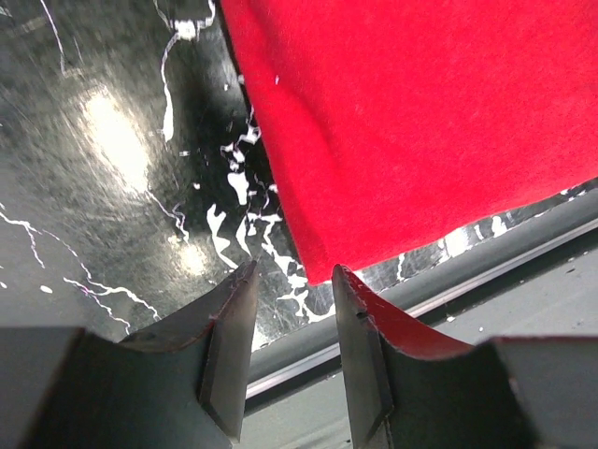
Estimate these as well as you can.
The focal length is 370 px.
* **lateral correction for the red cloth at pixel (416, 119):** right
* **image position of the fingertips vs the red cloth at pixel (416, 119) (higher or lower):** lower
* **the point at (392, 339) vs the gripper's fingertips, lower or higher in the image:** lower
